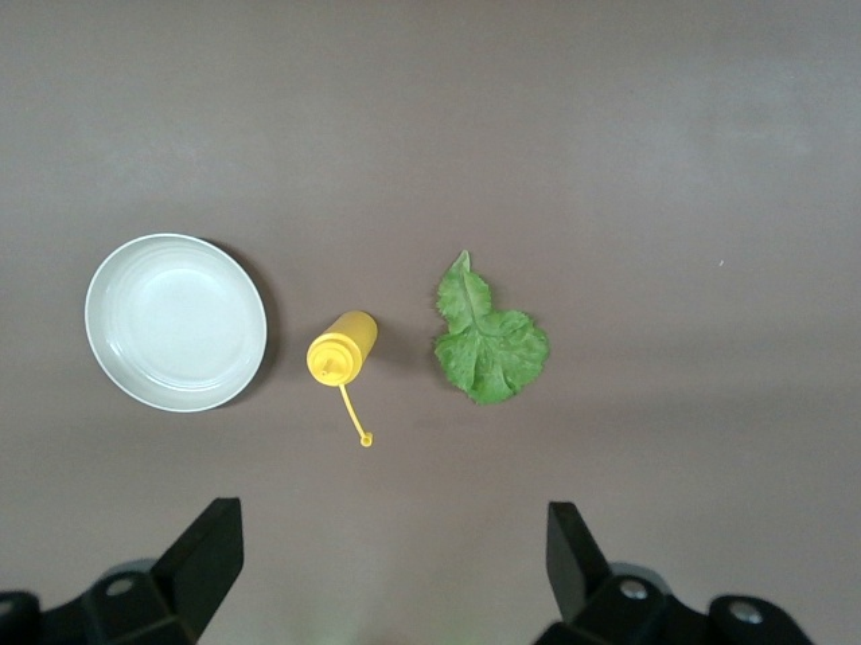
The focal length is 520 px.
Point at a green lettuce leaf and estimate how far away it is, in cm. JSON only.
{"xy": [491, 352], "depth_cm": 57.5}
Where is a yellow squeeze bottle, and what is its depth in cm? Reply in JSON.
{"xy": [339, 352], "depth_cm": 43.6}
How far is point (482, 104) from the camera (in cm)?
54.0
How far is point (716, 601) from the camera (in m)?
0.10
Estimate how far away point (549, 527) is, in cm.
14.4
